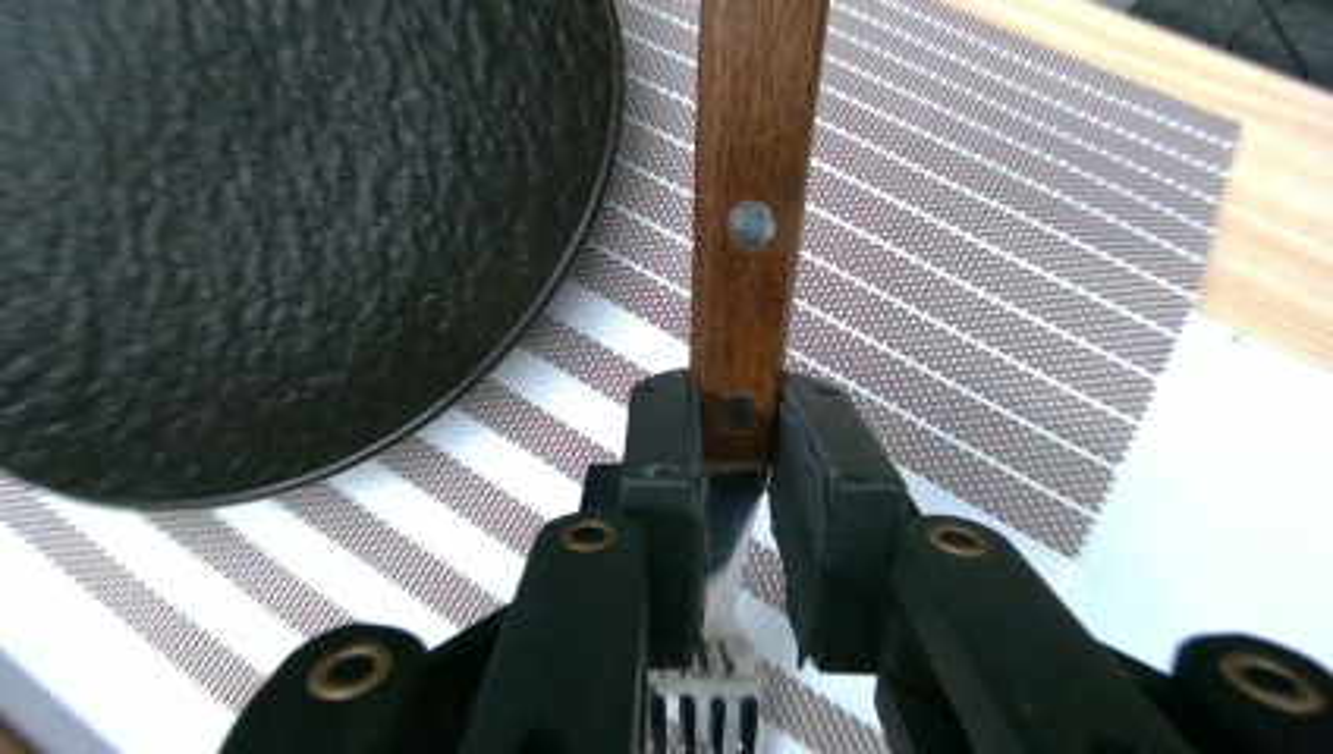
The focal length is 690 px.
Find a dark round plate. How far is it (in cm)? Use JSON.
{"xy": [303, 174], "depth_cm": 19.8}
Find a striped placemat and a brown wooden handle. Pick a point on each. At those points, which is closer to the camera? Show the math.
Striped placemat: at (1020, 177), depth ≈ 18.9 cm
Brown wooden handle: at (762, 36), depth ≈ 7.1 cm
Depths: 7.1 < 18.9
Answer: brown wooden handle
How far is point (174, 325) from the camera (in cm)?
18.7
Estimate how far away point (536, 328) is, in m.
0.188
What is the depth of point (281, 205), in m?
0.195
